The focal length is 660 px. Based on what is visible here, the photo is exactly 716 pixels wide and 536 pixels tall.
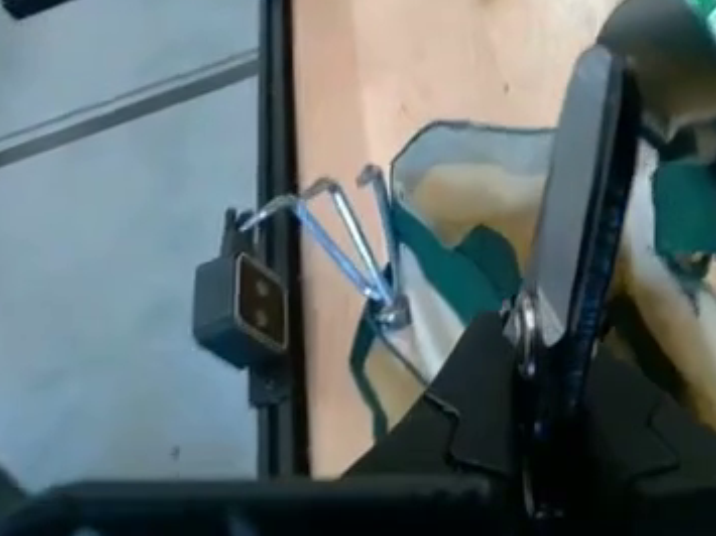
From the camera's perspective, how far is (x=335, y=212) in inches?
16.04

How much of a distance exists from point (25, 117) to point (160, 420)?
1.268m

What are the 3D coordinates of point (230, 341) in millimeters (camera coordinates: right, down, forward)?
(-59, 35, 332)

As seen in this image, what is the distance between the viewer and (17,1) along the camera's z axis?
2.185ft

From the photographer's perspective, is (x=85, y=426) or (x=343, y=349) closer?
(x=343, y=349)

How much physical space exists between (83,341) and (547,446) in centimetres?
168.0

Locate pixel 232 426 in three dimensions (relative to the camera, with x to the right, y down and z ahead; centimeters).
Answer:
(-23.7, 30.8, 135.6)

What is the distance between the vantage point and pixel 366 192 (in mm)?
403

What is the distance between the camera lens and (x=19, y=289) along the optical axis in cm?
180.6

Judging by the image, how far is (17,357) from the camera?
1685 millimetres

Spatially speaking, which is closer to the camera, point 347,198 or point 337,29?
point 347,198

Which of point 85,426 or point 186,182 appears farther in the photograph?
point 186,182

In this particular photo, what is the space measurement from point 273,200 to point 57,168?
1.781 m

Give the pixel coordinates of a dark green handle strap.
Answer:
[692,206]

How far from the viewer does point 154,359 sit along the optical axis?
151.4 cm

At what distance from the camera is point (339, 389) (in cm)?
34.9

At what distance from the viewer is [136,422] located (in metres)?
1.453
